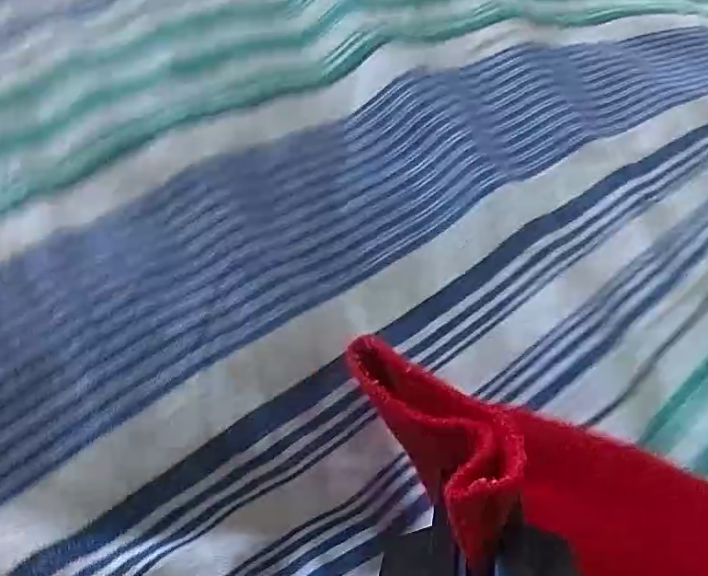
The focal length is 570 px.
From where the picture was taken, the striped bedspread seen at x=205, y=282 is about 14.5 cm away.
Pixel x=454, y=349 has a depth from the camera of 15.0 cm.
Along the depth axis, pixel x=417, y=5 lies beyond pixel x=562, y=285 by 5.2 cm.
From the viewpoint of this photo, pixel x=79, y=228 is 14.0 cm away.
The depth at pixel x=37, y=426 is 11.5 cm.
